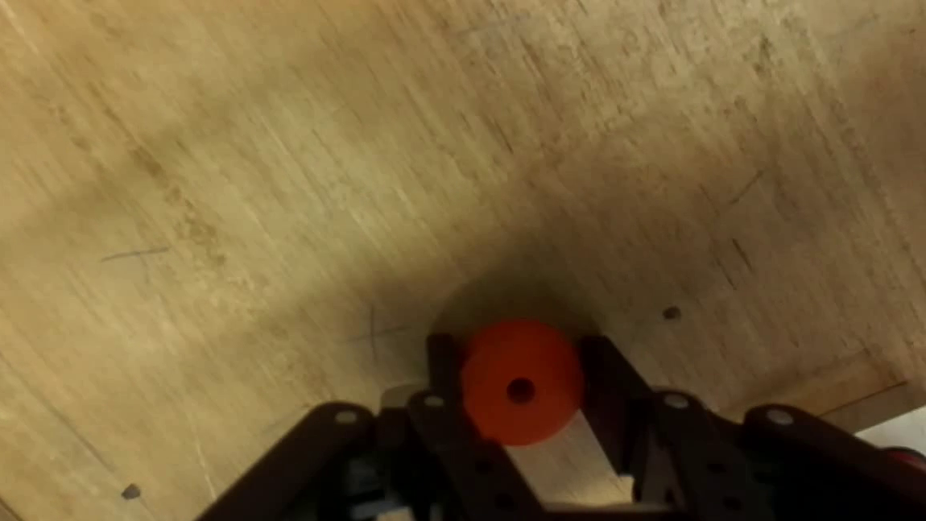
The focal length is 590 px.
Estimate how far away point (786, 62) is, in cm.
14.7
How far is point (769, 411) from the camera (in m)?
0.120
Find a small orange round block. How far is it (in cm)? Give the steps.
Location: (520, 427)
Endpoints: (516, 319), (529, 444)
Span in the image = √((529 − 516)² + (444 − 319)²) = 126 px
Actual span ≈ 3.4 cm
Depth = focal length × actual span ÷ span in the image = 590 × 3.4 ÷ 126 = 15.9 cm
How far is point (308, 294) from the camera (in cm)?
16.4
